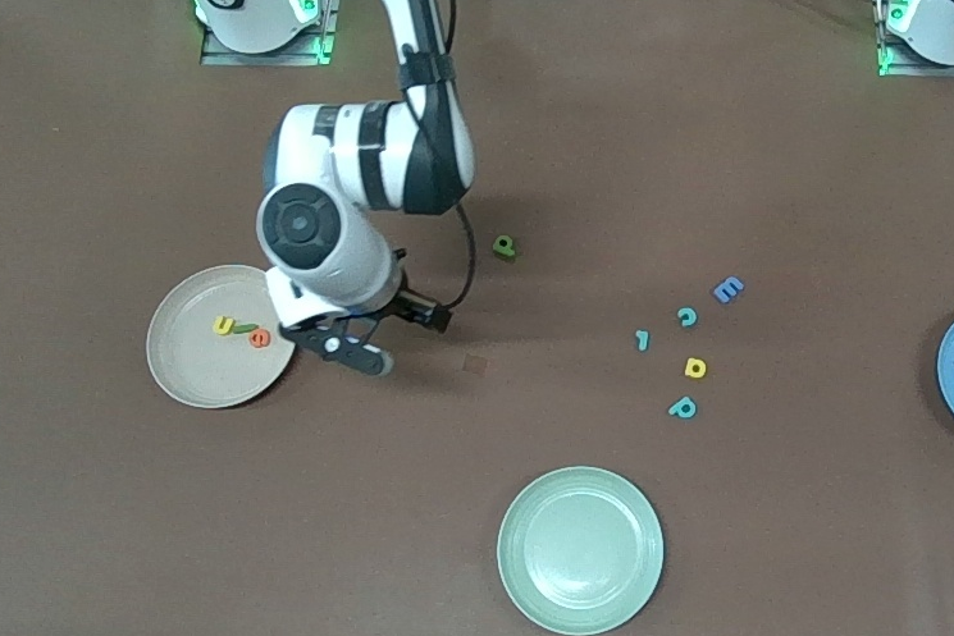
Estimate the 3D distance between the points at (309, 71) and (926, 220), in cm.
93.0
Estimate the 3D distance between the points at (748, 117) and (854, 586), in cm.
67.4
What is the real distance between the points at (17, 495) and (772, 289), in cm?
101.1
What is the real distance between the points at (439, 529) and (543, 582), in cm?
14.6
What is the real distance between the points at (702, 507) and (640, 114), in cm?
57.3
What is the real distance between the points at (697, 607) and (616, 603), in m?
0.098
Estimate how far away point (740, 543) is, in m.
1.035
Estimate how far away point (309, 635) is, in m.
0.998
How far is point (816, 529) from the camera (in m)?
1.038
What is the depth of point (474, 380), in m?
1.102
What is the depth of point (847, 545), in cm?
103.2
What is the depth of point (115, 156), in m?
1.211
